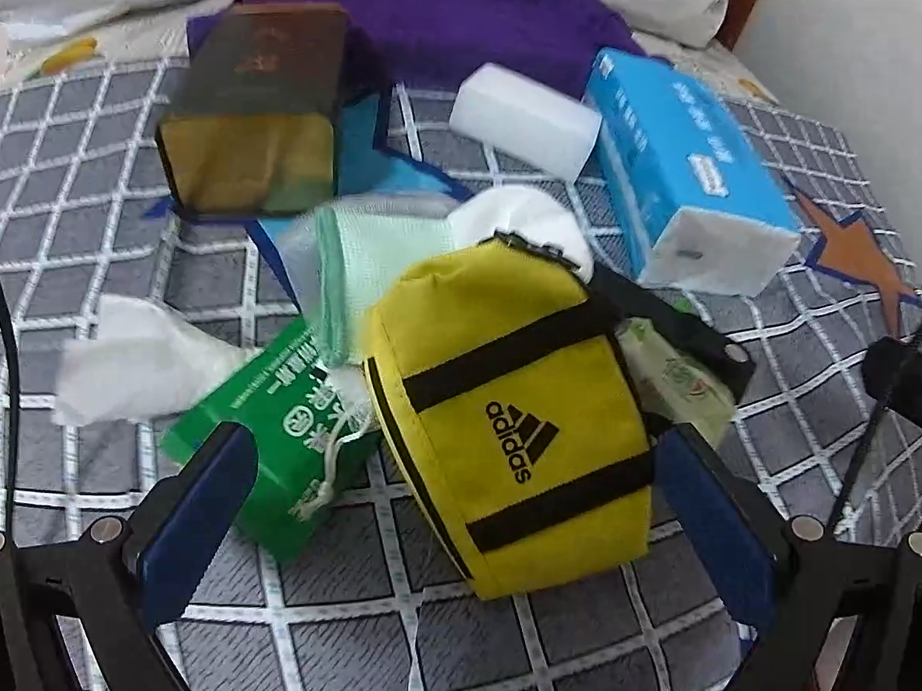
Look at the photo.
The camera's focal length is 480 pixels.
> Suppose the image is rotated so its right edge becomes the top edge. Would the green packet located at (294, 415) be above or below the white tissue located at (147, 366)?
above
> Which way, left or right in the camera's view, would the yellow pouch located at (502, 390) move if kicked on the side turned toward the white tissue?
right
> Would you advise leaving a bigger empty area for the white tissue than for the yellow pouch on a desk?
no
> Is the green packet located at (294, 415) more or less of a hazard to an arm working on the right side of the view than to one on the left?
less
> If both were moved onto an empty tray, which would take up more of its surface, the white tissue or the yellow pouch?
the yellow pouch
